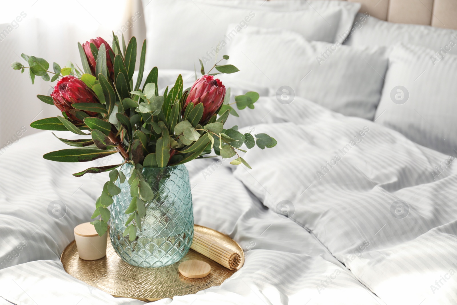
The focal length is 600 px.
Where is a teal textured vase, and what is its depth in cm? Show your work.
Location: (157, 219)
Edge pixels: (140, 266), (172, 166)
Size in the image = sqrt((172 - 140)^2 + (266 - 166)^2) = 105 px
Physical size: about 20.3 cm
Distance from the camera = focal length * physical size / size in the image = 600 * 20.3 / 105 = 116.0 cm
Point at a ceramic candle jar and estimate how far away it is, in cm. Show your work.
Location: (89, 242)
Edge pixels: (79, 224), (99, 258)
Size in the image = sqrt((99 - 79)^2 + (258 - 224)^2) = 39 px
Physical size: about 8.0 cm
Distance from the camera = focal length * physical size / size in the image = 600 * 8.0 / 39 = 123.1 cm
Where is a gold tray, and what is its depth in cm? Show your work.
Location: (148, 278)
Edge pixels: (67, 272), (241, 265)
Size in the image = sqrt((241 - 67)^2 + (272 - 265)^2) = 174 px
Physical size: about 34.7 cm
Distance from the camera = focal length * physical size / size in the image = 600 * 34.7 / 174 = 119.7 cm
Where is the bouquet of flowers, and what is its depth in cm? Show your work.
Location: (137, 118)
Edge pixels: (12, 67), (272, 146)
Size in the image = sqrt((272 - 12)^2 + (146 - 67)^2) = 272 px
Physical size: about 48.7 cm
Distance from the camera = focal length * physical size / size in the image = 600 * 48.7 / 272 = 107.4 cm
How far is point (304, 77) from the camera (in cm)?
214.8
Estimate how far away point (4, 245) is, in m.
1.20
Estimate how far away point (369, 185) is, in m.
1.57
